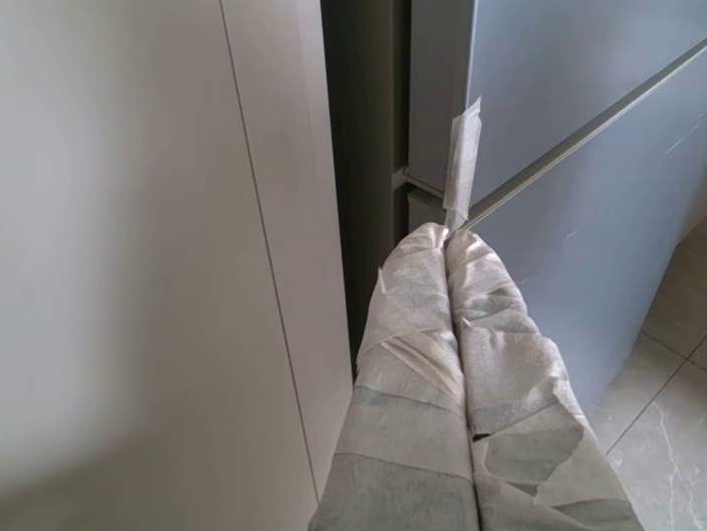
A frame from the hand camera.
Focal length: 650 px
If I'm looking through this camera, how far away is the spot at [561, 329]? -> 0.785m
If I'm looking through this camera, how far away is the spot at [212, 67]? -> 0.345m
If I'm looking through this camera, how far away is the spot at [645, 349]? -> 1.409m
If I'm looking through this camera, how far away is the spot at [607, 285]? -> 0.855m
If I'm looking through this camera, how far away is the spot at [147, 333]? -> 0.411m
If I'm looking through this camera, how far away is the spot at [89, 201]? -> 0.334m
